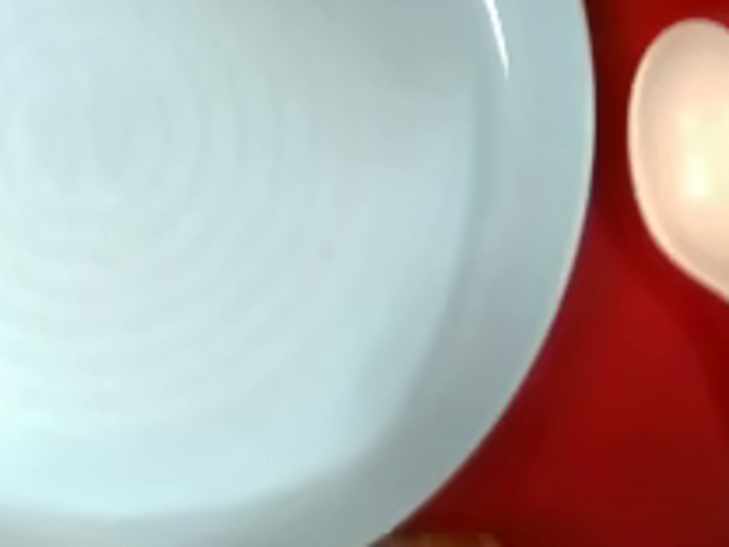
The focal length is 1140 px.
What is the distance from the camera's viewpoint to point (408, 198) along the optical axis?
0.220 m

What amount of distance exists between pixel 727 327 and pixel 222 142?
106mm

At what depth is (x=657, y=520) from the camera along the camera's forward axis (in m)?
0.227

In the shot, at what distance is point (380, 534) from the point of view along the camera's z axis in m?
0.197

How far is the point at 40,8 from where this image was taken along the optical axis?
0.717ft

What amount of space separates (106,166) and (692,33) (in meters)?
0.113

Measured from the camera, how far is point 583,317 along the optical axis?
0.226 metres

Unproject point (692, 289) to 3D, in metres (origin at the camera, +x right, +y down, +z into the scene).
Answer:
(0.065, 0.004, 0.228)

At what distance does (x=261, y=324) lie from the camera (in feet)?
0.717

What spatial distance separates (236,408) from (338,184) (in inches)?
1.85

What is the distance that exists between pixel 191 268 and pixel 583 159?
76 millimetres

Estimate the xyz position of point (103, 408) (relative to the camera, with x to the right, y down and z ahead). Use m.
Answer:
(-0.050, 0.026, 0.216)

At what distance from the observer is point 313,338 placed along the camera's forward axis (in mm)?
218

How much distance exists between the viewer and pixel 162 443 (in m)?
0.215

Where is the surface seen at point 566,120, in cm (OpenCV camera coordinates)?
(3.6, -2.7, 21.2)

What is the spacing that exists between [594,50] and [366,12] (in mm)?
45

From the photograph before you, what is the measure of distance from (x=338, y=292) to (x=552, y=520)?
6.3 centimetres

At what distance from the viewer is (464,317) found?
214 millimetres
